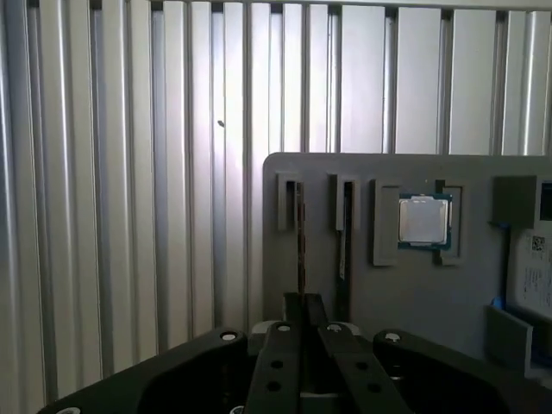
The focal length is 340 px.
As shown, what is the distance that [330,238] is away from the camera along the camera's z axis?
232mm

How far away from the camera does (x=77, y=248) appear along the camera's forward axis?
0.235 m

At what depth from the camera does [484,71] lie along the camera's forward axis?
0.775ft

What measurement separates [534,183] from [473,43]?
0.351 feet

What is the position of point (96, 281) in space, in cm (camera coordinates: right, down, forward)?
(-12.6, 4.9, 23.7)

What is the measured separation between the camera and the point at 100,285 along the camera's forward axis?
0.779ft

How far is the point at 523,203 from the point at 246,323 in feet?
0.648

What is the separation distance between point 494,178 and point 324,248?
0.127 meters

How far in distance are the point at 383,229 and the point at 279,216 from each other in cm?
7.0

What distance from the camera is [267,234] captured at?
0.232 m

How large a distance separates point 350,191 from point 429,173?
0.202 ft

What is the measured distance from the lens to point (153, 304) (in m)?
0.240

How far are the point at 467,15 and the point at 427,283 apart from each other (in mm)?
187

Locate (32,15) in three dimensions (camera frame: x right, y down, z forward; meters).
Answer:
(-0.160, -0.129, 0.222)

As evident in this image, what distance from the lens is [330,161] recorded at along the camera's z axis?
0.751 feet

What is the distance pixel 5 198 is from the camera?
9.04 inches

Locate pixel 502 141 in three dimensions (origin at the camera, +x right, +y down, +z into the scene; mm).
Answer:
(161, -49, 241)

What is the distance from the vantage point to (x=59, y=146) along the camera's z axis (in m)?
0.229
